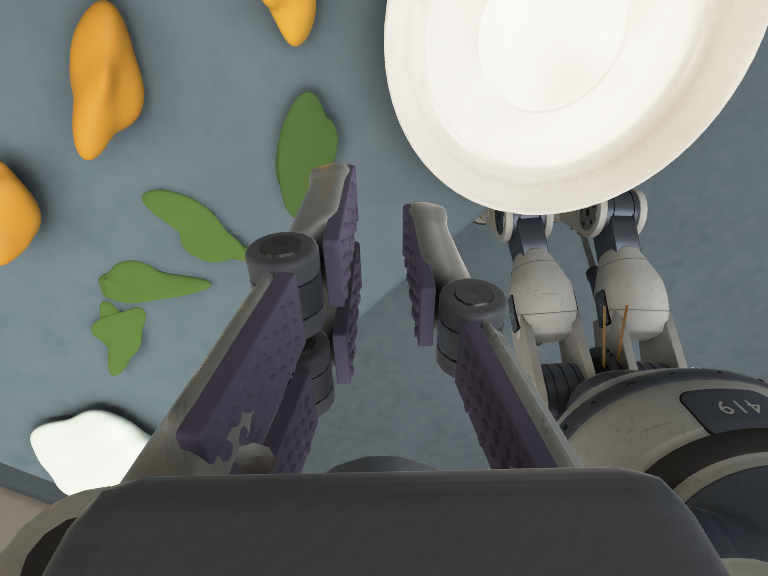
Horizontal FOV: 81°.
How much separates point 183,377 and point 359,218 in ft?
1.03

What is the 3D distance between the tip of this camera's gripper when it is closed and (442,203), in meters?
0.31

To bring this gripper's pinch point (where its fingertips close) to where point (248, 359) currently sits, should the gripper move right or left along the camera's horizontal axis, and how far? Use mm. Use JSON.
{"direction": "left", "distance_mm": 19}

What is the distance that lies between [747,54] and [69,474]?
86.9cm

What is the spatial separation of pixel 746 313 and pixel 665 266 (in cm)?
38.7

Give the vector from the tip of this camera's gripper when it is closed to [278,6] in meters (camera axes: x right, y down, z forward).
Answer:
(-0.073, -0.188, 0.182)

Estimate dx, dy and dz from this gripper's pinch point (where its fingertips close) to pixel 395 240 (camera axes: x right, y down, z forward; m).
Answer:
(0.012, -0.039, 0.322)

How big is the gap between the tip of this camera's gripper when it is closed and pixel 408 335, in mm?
1406

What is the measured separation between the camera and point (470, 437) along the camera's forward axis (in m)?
1.84

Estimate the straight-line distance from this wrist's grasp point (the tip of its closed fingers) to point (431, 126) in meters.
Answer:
0.27

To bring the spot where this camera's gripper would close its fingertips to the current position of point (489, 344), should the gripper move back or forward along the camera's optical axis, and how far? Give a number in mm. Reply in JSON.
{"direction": "back", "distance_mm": 46}

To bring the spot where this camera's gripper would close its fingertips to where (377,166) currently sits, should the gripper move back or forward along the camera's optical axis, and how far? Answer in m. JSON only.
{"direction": "forward", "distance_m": 0.278}

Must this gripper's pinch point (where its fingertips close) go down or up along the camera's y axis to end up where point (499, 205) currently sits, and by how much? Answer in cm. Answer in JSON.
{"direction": "up", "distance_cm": 6.0}

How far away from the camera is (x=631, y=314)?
28.44 inches

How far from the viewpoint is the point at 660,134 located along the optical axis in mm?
362

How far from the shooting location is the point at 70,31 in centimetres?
34.7

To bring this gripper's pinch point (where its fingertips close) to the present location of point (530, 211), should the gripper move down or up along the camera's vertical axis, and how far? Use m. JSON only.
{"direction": "up", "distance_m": 0.055}

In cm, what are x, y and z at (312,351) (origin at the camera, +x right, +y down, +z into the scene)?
(-1.7, 1.5, 10.3)

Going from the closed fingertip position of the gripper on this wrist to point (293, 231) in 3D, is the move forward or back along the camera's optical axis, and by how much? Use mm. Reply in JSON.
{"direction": "back", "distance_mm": 33}

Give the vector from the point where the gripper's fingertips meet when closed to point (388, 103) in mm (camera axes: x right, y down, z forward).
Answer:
(5, -147, 247)
